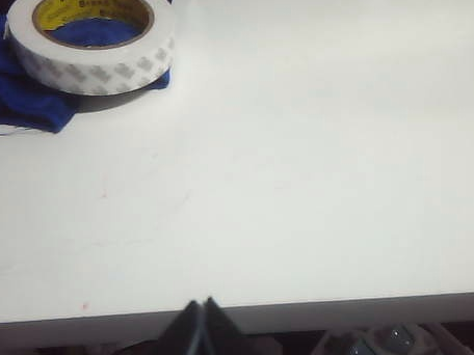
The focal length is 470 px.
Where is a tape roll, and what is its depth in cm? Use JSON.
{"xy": [125, 66], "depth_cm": 31.2}
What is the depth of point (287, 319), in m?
0.244
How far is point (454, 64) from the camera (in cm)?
33.1
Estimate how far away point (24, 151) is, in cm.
32.0
